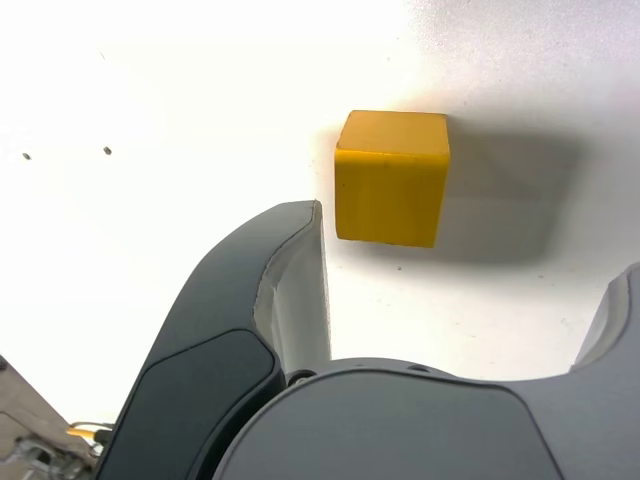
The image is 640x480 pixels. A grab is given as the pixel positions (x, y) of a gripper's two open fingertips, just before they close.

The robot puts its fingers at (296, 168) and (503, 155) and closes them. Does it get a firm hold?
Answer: Yes

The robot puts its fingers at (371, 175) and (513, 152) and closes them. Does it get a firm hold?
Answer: No

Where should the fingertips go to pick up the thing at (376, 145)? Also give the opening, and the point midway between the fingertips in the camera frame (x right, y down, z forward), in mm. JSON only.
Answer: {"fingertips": [[321, 160], [467, 172]], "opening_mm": 63, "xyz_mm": [33, -33, 171]}

